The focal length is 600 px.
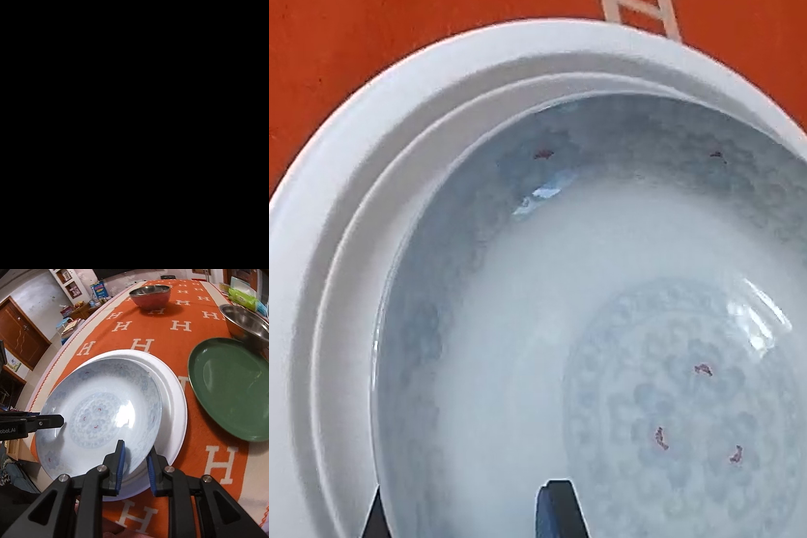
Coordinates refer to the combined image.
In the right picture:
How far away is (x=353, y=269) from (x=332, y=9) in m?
0.094

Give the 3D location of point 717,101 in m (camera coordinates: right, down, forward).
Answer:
(0.061, -0.057, 0.191)

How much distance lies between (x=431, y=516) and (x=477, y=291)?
5.2cm

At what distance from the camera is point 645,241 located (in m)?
0.161

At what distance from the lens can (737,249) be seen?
0.172 metres

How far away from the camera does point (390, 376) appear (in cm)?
11.1

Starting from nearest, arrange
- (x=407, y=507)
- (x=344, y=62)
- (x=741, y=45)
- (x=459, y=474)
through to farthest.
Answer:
(x=407, y=507) < (x=459, y=474) < (x=344, y=62) < (x=741, y=45)

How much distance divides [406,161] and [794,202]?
114 millimetres

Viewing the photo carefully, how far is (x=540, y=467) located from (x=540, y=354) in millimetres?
26

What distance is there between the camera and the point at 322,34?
0.544 feet

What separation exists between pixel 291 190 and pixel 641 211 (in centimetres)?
9.1

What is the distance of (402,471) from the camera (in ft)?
0.335

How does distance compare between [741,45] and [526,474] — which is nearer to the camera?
[526,474]

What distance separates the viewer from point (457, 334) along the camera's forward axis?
5.10 inches

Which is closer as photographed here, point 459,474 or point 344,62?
point 459,474

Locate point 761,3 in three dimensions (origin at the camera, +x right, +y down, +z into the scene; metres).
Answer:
(0.111, -0.132, 0.258)

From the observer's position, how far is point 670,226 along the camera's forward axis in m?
0.165

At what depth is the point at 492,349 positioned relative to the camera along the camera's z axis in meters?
0.134

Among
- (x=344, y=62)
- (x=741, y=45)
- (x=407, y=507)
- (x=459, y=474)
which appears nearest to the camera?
(x=407, y=507)

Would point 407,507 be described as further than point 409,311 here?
No

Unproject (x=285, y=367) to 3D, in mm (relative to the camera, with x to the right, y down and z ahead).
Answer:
(-54, 20, 118)

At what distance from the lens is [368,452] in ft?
0.408
